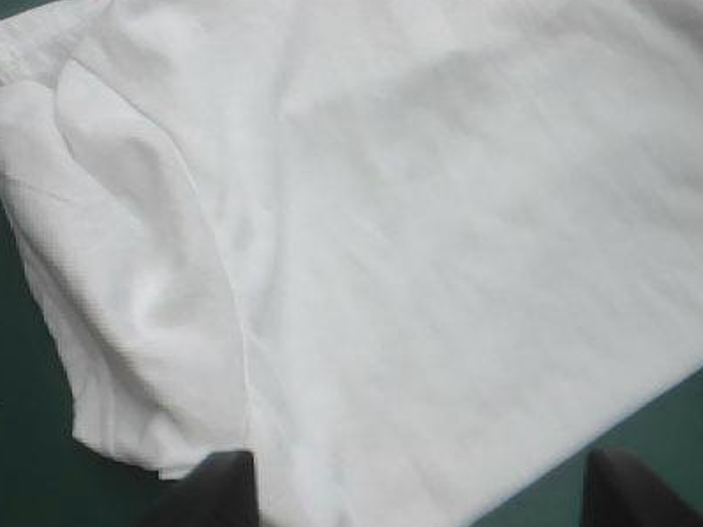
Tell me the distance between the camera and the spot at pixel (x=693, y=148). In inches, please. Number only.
16.3
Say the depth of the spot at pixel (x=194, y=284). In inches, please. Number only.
13.5
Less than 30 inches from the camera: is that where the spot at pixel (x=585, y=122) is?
yes
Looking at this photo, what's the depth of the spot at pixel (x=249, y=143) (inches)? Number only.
14.8
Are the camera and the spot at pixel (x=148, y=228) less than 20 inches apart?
yes
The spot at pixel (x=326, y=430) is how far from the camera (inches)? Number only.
14.0
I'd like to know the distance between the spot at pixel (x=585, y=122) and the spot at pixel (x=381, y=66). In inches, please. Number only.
3.9
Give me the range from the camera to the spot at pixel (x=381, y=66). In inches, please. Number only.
15.7
